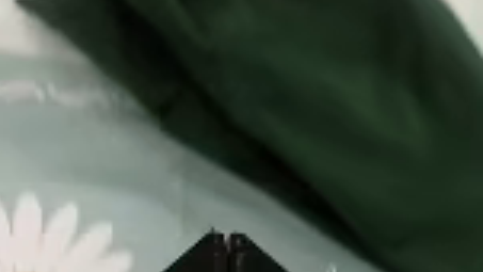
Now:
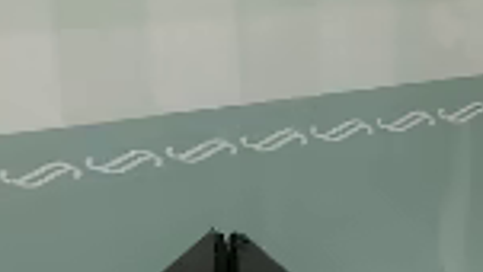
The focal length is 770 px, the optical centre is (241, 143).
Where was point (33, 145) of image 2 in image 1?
[8, 64]
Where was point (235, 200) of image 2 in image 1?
[164, 155]
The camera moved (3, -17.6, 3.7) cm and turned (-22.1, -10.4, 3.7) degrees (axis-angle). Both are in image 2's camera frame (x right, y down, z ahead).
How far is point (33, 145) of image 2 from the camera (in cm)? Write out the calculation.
In image 1: (8, 64)
Lens distortion: small
Corrected for the turn = (8, 64) rotated by (22.1, 10.4, -3.7) degrees = (122, -243)
Parallax in y = -243 - 145 = -388 px
Pixels from centre = -243 - 143 = -386 px
Depth = (focal length * move down - pixels from centre * move ahead) / parallax = (770 * (-17.6) - (-386) * 3.7) / (-388) = (-13552 - (-1428.2)) / (-388) = -12123.8 / (-388) = 31.2 cm
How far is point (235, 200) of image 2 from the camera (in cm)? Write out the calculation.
In image 1: (164, 155)
Lens distortion: small
Corrected for the turn = (164, 155) rotated by (22.1, 10.4, -3.7) degrees = (296, -155)
Parallax in y = -155 - 200 = -355 px
Pixels from centre = -155 - 143 = -298 px
Depth = (focal length * move down - pixels from centre * move ahead) / parallax = (770 * (-17.6) - (-298) * 3.7) / (-355) = (-13552 - (-1102.6)) / (-355) = -12449.4 / (-355) = 35.1 cm
